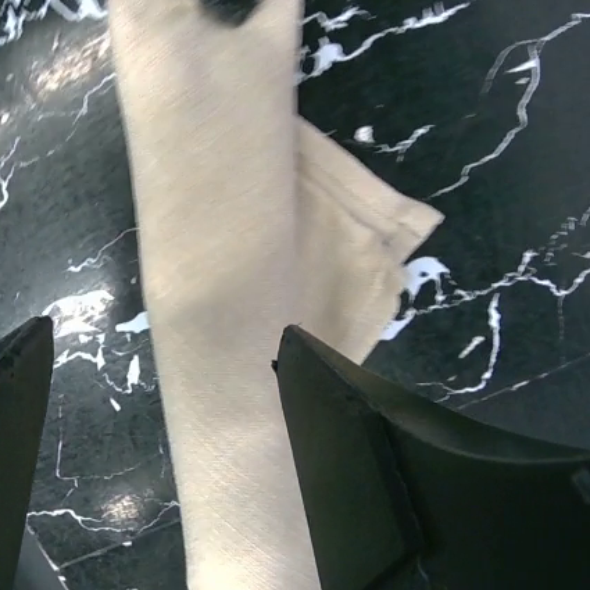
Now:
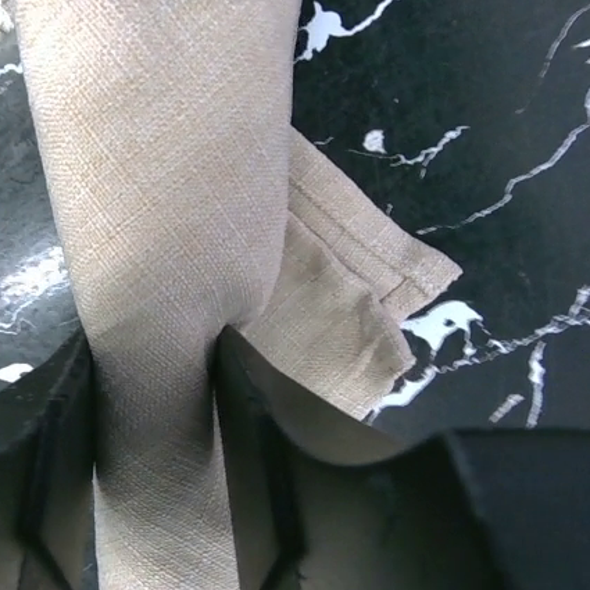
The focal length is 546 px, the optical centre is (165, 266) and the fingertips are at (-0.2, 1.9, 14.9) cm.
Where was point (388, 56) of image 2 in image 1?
[373, 75]
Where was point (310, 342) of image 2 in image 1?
[334, 280]
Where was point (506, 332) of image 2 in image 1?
[468, 283]
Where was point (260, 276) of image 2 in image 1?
[277, 219]
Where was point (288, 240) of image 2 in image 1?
[306, 200]
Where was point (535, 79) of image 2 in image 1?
[479, 94]
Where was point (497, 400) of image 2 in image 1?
[464, 340]
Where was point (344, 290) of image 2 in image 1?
[356, 236]
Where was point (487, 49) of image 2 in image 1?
[444, 71]
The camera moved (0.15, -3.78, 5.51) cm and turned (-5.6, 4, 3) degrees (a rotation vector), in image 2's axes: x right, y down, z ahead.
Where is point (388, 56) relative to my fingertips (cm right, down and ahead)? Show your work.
In image 1: (373, 75)
Lens distortion: small
With the camera's turn undone = (373, 75) rotated by (5.6, -4, -3) degrees = (326, 8)
Disparity in x = 326 - 388 = -62 px
Pixels from centre = 326 - 165 = 161 px
Depth = (focal length * move right - pixels from centre * move ahead) / disparity = (546 * 0.15 - 161 * 5.51) / (-62) = (81.9 - 887.11) / (-62) = -805.21 / (-62) = 13.0 cm
Right of the camera = (x - centre x) * depth / focal length = (388 - 165) * 13.0 / 546 = 5.3 cm
Down from the camera = (y - centre y) * depth / focal length = (56 - 266) * 13.0 / 546 = -5.0 cm
Offset = (right, down, depth) - fingertips = (5.3, -5.0, 13.0) - (-0.2, 1.9, 14.9) = (5.5, -6.9, -1.9) cm
Between the fingers? no
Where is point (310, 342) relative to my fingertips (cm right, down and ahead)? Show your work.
In image 1: (334, 280)
Lens distortion: small
With the camera's turn undone = (334, 280) rotated by (5.6, -4, -3) degrees = (293, 219)
Disparity in y = 219 - 342 = -123 px
Pixels from centre = 219 - 266 = -47 px
Depth = (focal length * move down - pixels from centre * move ahead) / disparity = (546 * (-3.78) - (-47) * 5.51) / (-123) = (-2063.88 - (-258.97)) / (-123) = -1804.91 / (-123) = 14.7 cm
Right of the camera = (x - centre x) * depth / focal length = (310 - 165) * 14.7 / 546 = 3.9 cm
Down from the camera = (y - centre y) * depth / focal length = (342 - 266) * 14.7 / 546 = 2.0 cm
Offset = (right, down, depth) - fingertips = (3.9, 2.0, 14.7) - (-0.2, 1.9, 14.9) = (4.1, 0.1, -0.2) cm
Between the fingers? maybe
